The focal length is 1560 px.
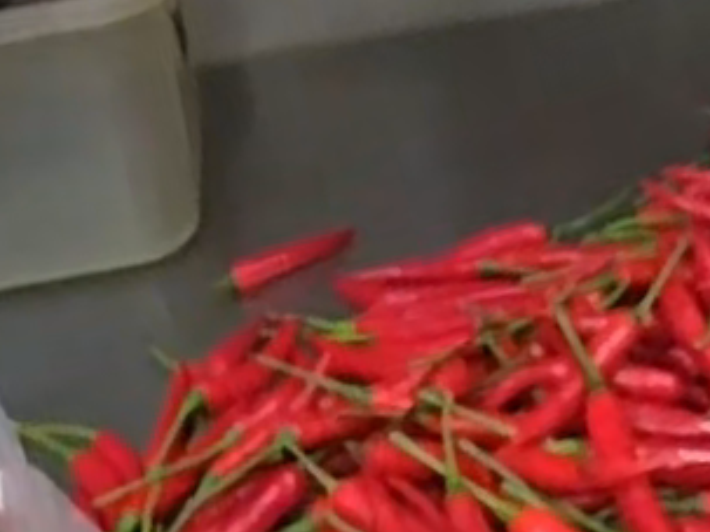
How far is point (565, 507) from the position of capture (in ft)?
1.393

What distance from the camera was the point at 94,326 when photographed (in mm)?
658

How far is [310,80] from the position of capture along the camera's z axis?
0.849 metres

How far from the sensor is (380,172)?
0.871 m

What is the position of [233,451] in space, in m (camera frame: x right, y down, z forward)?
(-0.039, 0.059, 0.496)

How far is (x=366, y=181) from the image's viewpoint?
0.868 m

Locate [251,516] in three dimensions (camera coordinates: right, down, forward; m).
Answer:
(-0.032, 0.077, 0.479)

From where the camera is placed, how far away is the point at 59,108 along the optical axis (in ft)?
2.024

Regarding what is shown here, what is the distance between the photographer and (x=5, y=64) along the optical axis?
1.959 ft

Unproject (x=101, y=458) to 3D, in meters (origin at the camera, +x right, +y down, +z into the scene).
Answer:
(-0.086, 0.065, 0.526)

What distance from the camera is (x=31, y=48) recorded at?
1.951 feet

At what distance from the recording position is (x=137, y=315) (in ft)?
2.161
